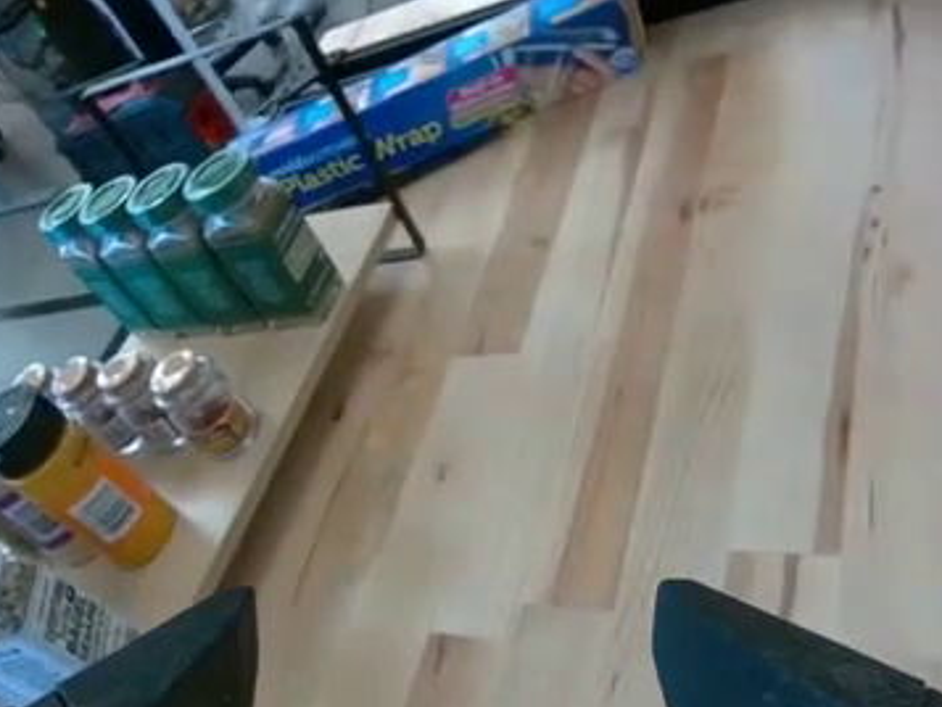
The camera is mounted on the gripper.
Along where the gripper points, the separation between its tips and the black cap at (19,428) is 296mm.
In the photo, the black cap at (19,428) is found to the left of the gripper.
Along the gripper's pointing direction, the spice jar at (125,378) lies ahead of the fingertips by 387mm.
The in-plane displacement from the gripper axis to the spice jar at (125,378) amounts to 151mm left and 59mm down.
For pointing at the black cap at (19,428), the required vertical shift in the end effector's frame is down.
